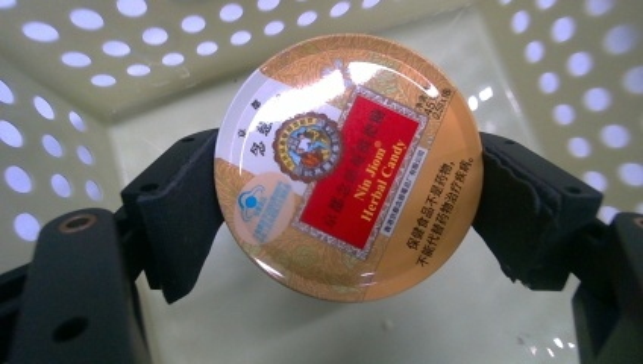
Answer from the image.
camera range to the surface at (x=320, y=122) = 3.0 inches
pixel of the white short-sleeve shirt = Not in the image
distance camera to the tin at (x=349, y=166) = 3.0 inches
